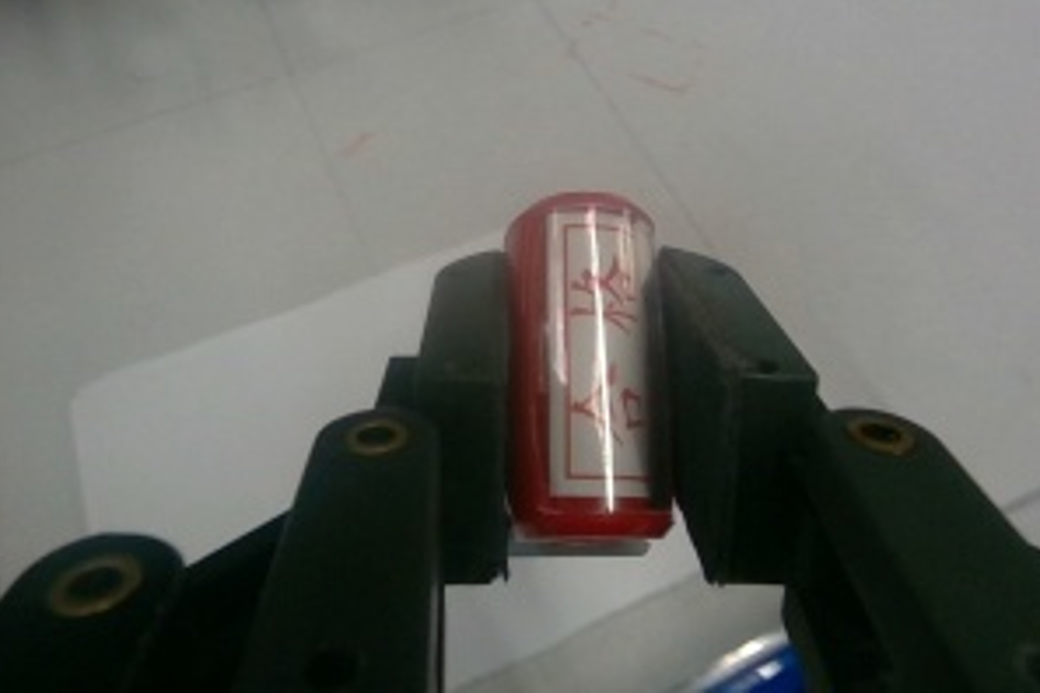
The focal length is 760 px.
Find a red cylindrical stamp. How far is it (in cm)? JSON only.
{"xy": [590, 488], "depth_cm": 8.6}
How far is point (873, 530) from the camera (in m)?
0.06
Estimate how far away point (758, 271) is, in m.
0.21
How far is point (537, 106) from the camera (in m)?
0.25
